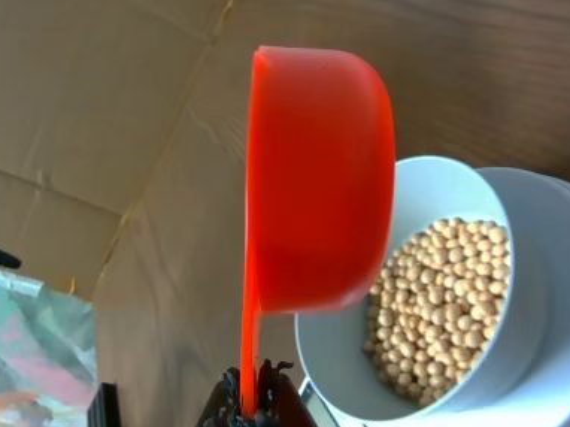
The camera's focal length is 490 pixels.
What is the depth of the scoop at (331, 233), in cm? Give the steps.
Real size: about 2.9 cm
Opposite edges: (247, 230), (387, 236)
Apparent size = sqrt((387 - 247)^2 + (236 - 230)^2) = 140 px
Depth = focal length * real size / apparent size = 490 * 2.9 / 140 = 10.2 cm
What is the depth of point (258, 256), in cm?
9.4
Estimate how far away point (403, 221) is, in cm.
25.2
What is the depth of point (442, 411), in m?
0.181
